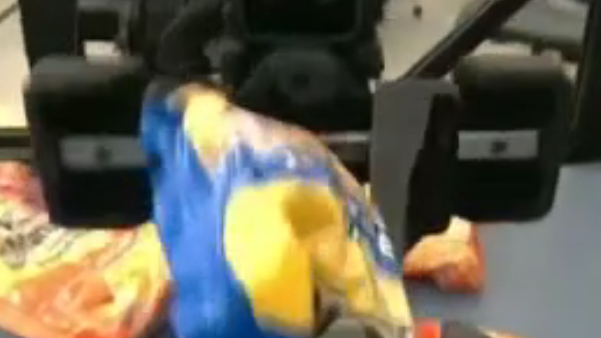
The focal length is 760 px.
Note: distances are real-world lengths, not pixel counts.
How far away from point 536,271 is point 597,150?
0.696 ft

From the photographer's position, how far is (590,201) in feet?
1.980

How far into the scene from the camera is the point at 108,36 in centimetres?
98.1

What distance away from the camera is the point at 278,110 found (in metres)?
0.270

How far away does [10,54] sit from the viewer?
151.01 inches

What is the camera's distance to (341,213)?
0.152m

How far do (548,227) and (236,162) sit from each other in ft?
1.479

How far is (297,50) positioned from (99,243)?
239 mm

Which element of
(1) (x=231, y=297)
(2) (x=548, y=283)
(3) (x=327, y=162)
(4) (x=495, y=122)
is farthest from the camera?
(2) (x=548, y=283)

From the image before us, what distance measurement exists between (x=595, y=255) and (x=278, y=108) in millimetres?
345

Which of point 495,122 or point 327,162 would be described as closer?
point 327,162

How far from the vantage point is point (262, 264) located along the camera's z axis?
13.7 centimetres

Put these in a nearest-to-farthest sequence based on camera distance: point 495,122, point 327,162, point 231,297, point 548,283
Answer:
point 231,297 → point 327,162 → point 495,122 → point 548,283

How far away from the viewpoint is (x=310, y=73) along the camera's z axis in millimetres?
268

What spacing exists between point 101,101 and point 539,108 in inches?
5.97

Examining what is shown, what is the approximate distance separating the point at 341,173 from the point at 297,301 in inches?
1.49

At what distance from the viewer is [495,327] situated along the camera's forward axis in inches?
17.48

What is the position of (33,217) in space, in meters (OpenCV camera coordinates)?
(-0.177, 0.033, 0.509)

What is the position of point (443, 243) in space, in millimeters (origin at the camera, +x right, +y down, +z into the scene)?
(91, 47, 472)

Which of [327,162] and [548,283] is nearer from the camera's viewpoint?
[327,162]

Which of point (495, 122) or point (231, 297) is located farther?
point (495, 122)

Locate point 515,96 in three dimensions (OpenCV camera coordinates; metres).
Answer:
(0.075, -0.025, 0.259)

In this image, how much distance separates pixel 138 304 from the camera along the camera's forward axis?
0.414 meters
